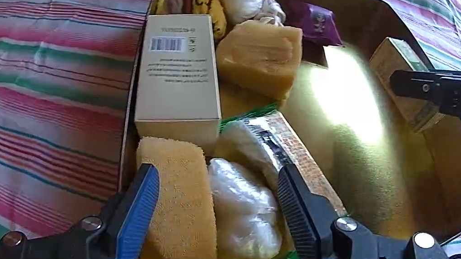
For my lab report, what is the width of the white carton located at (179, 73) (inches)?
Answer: 2.0
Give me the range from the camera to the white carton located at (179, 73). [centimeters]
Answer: 17.5
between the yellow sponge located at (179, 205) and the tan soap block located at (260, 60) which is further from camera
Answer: tan soap block
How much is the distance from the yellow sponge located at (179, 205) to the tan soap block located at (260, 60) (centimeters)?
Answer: 13.3
